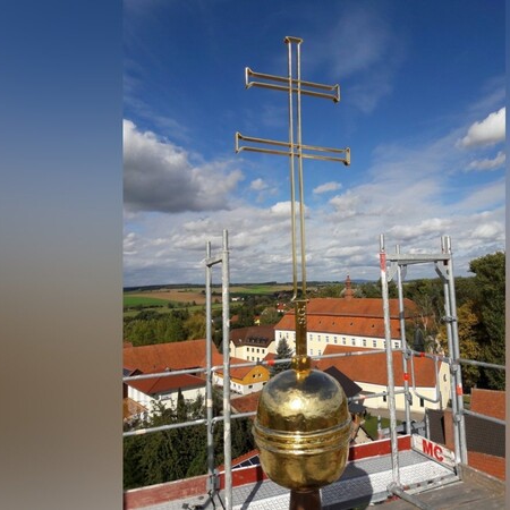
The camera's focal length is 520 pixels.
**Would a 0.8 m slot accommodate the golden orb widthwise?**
yes

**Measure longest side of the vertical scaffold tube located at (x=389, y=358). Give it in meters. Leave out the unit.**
1.99

